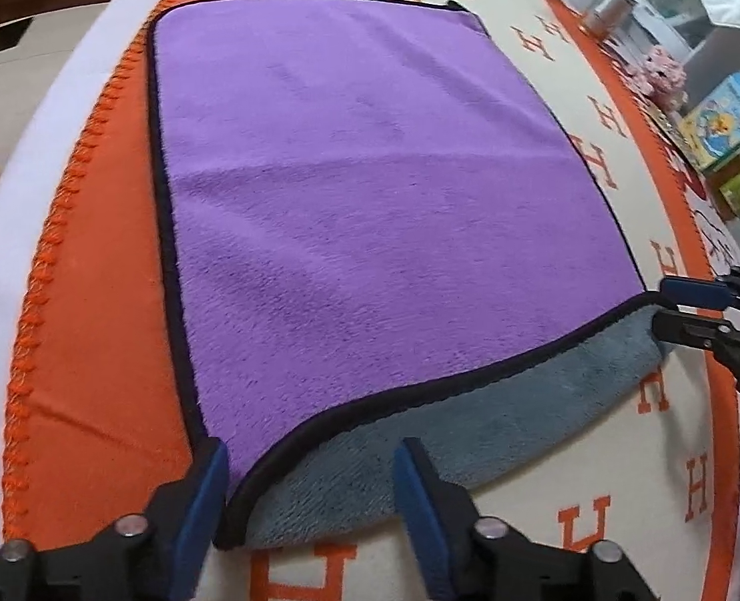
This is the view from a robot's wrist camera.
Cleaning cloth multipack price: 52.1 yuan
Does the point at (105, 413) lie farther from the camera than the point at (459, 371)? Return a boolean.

False

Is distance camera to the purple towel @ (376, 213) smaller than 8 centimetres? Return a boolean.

False

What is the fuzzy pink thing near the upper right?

It looks like a small pink plush or crocheted toy.

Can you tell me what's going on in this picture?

Robot grippers are at the edge of a partly folded cloth lying on an orange and cream covering patterned with the letter H.

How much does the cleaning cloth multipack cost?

52.1 yuan

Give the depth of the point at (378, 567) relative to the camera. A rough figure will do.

13 centimetres.

